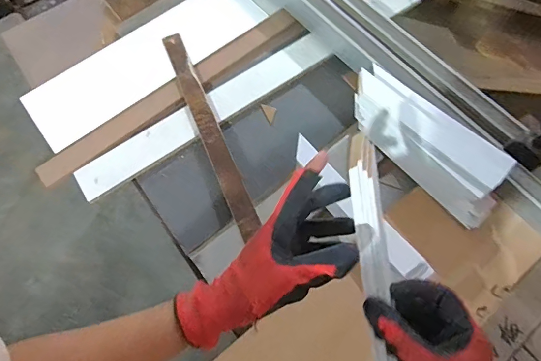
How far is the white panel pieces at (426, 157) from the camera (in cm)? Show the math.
Opposite edges: (359, 72), (509, 174)
True size ≈ 28.1 cm
Size in pixels = √((509 − 359)² + (174 − 72)²) = 181 px
Focal length ≈ 390 px
Depth = focal length × true size ÷ size in pixels = 390 × 28.1 ÷ 181 = 60.5 cm
